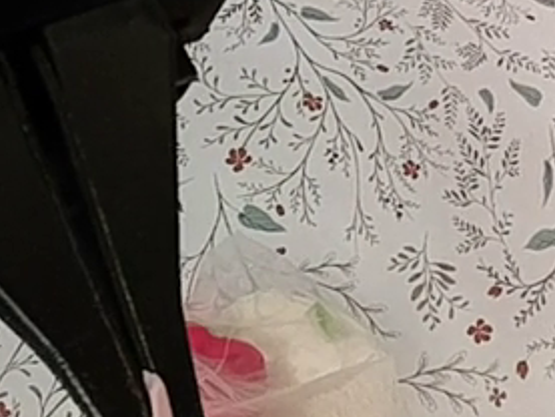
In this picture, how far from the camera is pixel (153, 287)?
0.100 metres.
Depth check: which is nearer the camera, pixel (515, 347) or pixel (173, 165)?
Pixel (173, 165).
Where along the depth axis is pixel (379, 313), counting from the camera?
0.443 metres.
